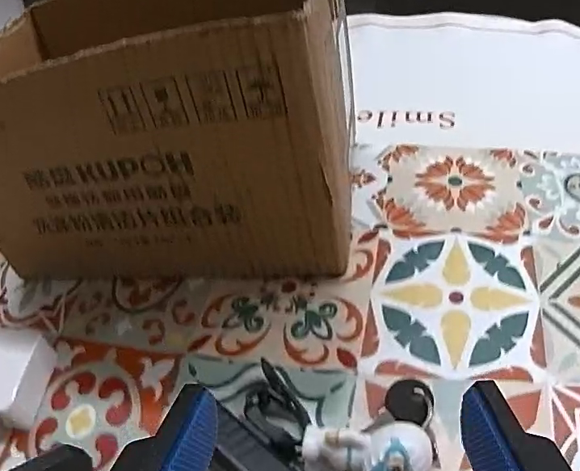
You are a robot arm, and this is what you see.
Find the depth of the point at [334, 209].
[A] 0.236 meters
[B] 0.625 meters
[C] 0.384 meters
[D] 0.145 meters
A

Estimate the true distance between the point at [64, 399] and the point at [365, 47].
[A] 0.436 meters
[B] 1.354 meters
[C] 0.768 meters
A

Is the point at [44, 414] set back farther from the camera than the point at [311, 60]?
[A] No
[B] Yes
B

Checking: how far is the point at [341, 127] from the point at [44, 414]?
[A] 0.155 meters
[B] 0.223 meters
B

Ranking the point at [365, 47] and the point at [64, 399] by distance from the camera, which comes out farther?
[A] the point at [365, 47]
[B] the point at [64, 399]
A

